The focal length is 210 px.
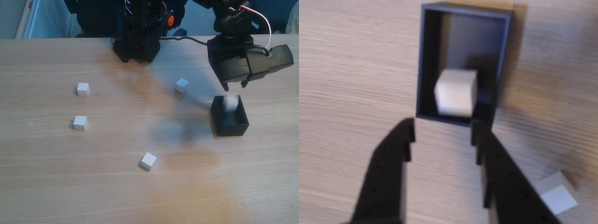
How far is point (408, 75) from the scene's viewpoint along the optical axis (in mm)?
160

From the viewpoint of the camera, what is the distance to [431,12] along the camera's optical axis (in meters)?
0.12

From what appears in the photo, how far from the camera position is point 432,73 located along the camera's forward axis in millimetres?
145

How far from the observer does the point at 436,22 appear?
0.13 meters

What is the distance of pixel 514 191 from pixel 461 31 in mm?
105

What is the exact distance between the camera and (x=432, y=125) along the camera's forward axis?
17.7 centimetres

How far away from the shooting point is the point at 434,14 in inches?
5.02

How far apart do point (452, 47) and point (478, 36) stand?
1.9cm

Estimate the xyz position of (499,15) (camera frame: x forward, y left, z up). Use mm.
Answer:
(118, -34, 55)

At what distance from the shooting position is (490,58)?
0.14 m

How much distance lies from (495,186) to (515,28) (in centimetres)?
10.7

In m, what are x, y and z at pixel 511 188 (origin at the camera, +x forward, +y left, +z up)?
(0.072, -0.025, -0.031)

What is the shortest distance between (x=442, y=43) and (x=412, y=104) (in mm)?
57

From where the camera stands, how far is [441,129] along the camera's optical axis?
0.18 meters

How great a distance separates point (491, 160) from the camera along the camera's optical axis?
0.287 ft

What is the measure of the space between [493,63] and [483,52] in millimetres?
10

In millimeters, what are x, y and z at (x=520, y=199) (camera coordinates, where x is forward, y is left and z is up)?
(67, -28, -34)
